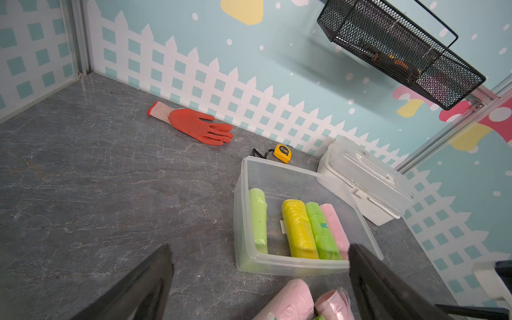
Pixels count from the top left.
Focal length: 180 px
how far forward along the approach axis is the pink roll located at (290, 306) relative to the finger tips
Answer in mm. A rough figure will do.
That'd be 81 millimeters.
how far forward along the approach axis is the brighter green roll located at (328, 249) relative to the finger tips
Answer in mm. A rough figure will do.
That'd be 184 millimeters.
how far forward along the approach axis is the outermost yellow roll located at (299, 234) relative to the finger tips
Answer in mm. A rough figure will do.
That'd be 194 millimeters.
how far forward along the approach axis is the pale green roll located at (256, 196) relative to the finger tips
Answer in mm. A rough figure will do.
That'd be 235 millimeters.
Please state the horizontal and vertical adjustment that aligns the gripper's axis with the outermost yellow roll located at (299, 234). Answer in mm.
Aligning the claw with the outermost yellow roll located at (299, 234) in the gripper frame takes 84 millimeters to the right and 209 millimeters down.
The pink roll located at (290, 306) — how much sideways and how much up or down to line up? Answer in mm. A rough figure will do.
Slide 48 millimeters to the right and 220 millimeters down.
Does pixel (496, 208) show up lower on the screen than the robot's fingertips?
No.
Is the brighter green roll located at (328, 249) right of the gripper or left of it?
right
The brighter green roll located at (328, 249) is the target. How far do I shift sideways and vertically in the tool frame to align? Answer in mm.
The sideways and vertical offset from the gripper's axis to the brighter green roll located at (328, 249) is 143 millimeters to the right and 240 millimeters down.
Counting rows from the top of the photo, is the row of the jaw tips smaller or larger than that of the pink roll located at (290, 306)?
The row number is smaller for the jaw tips.
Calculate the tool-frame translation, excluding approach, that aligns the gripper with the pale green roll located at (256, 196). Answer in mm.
The in-plane displacement from the gripper axis to the pale green roll located at (256, 196) amounts to 3 millimeters to the left and 152 millimeters down.
